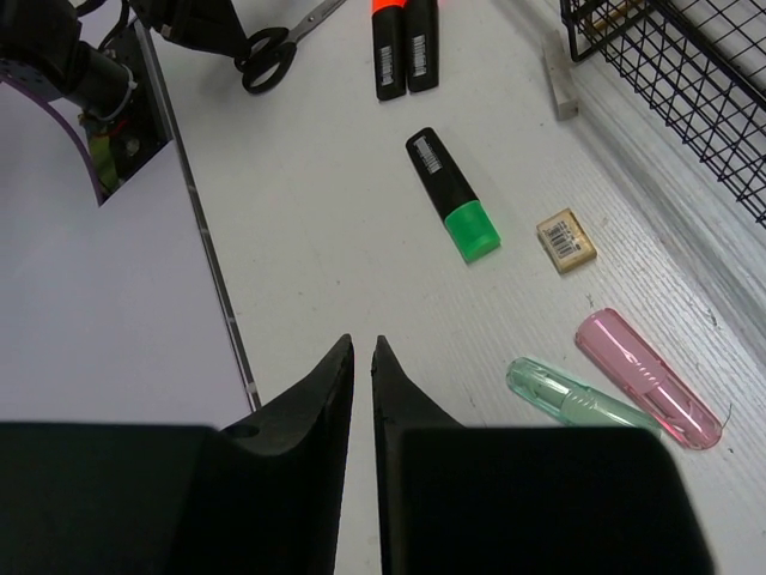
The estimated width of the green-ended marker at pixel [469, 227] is 0.03 metres.
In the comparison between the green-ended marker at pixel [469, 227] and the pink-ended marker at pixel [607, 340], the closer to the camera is the pink-ended marker.
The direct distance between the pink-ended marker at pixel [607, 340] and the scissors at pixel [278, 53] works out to 0.38 metres.
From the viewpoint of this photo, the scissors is 0.43 metres away.
